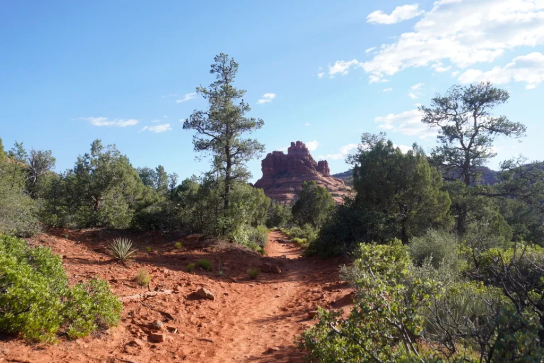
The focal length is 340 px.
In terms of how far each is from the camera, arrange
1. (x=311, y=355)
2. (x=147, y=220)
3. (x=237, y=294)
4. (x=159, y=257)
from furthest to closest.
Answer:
1. (x=147, y=220)
2. (x=159, y=257)
3. (x=237, y=294)
4. (x=311, y=355)

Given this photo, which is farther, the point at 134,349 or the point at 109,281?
the point at 109,281

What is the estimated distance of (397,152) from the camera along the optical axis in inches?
617

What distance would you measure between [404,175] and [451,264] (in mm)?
6606

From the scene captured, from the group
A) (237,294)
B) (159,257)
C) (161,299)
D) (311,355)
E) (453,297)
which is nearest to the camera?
(311,355)

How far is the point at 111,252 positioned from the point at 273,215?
126 ft

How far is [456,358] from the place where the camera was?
281 cm

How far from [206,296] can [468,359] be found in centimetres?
642

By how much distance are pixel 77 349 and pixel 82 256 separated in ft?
19.4

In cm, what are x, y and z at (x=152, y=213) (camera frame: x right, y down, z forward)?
(-630, 171, 1789)

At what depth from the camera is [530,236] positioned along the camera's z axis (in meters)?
20.0

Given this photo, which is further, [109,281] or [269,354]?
[109,281]

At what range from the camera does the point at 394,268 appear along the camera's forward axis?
3.83m

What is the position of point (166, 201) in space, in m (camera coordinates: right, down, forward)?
(-5.82, 1.08, 18.59)

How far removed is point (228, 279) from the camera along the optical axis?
10.6m

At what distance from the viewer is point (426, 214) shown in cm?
1489

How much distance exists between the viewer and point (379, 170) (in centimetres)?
1520

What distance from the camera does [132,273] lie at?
8.92 meters

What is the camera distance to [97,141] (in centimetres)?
2388

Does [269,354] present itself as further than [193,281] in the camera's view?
No

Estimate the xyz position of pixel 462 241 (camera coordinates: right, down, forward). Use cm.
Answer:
(696, 219, 1237)

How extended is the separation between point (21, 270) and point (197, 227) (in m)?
12.3

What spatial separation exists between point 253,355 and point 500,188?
19.2 m
